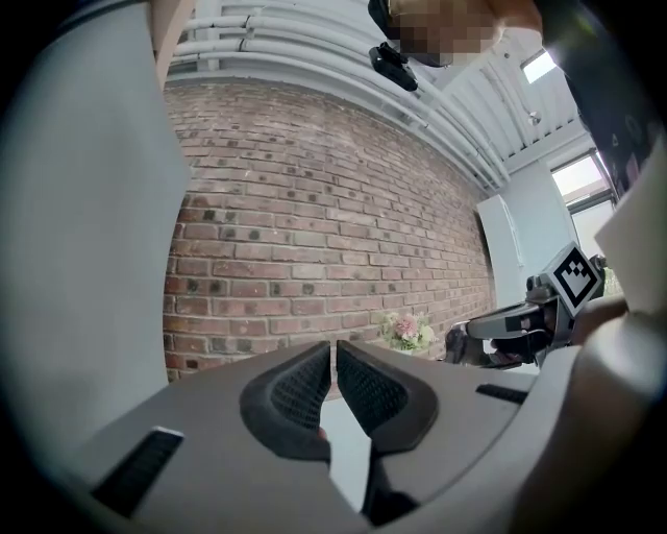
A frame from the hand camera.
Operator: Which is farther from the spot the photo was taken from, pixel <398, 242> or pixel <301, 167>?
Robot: pixel <398, 242>
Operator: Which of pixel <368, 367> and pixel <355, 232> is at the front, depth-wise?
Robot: pixel <368, 367>
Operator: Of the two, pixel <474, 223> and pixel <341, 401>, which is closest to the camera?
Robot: pixel <341, 401>
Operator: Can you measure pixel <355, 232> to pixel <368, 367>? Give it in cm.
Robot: 63.0
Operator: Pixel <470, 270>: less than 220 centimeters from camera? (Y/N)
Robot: Y
